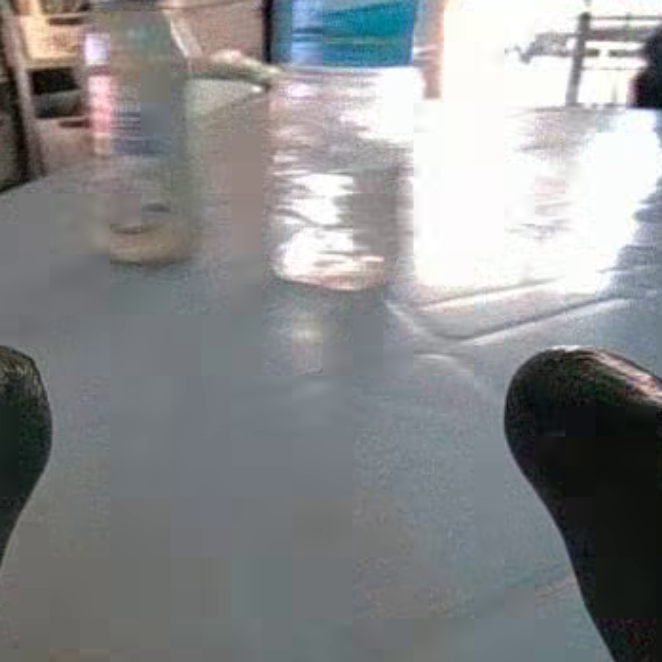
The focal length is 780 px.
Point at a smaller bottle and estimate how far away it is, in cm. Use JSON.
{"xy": [137, 65], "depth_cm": 33.3}
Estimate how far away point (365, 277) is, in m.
0.346
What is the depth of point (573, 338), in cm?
29.6
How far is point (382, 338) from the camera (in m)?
0.301
